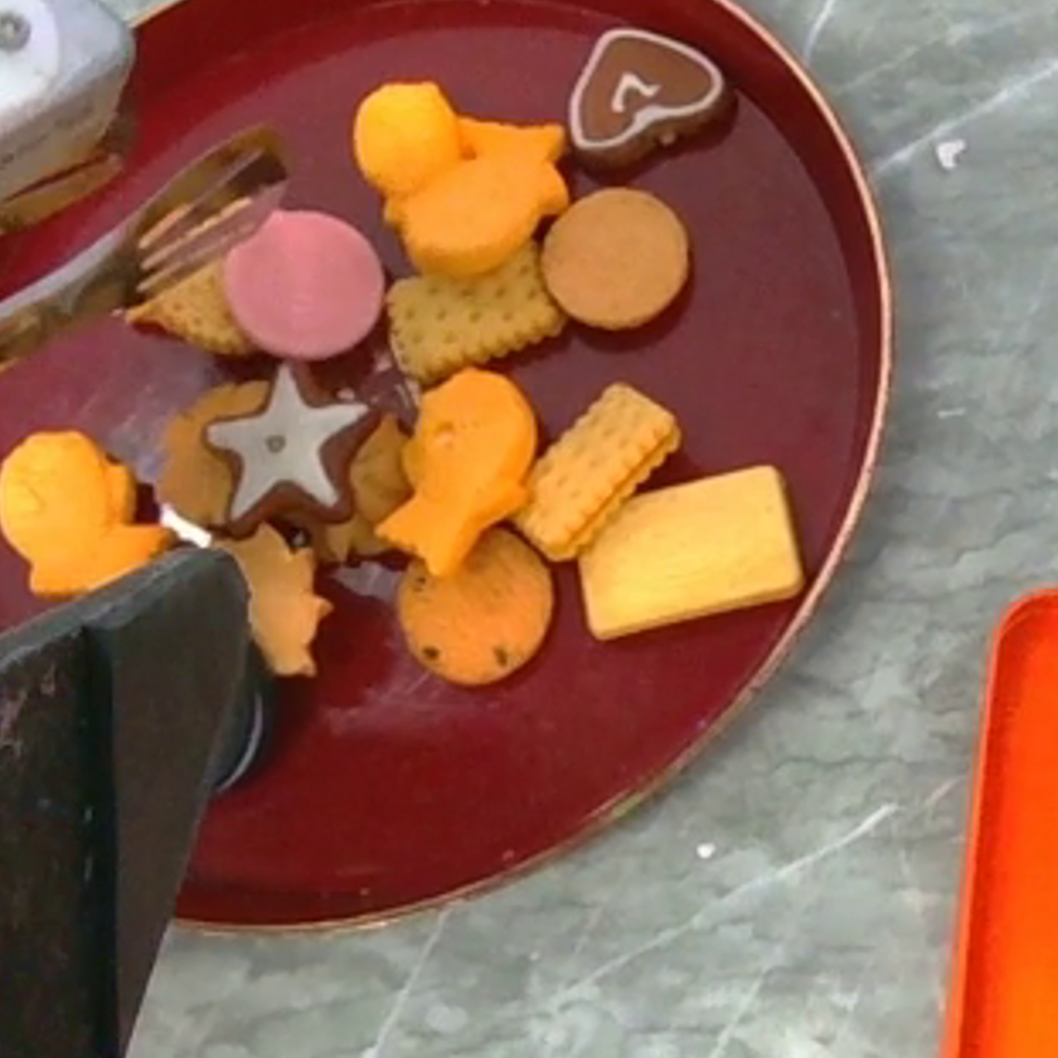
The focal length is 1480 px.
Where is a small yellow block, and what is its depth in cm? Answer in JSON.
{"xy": [699, 556], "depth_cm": 37.2}
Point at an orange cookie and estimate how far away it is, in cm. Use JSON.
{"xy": [477, 614], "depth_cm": 38.0}
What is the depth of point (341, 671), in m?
0.390
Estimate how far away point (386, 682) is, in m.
0.387
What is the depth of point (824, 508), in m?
0.382
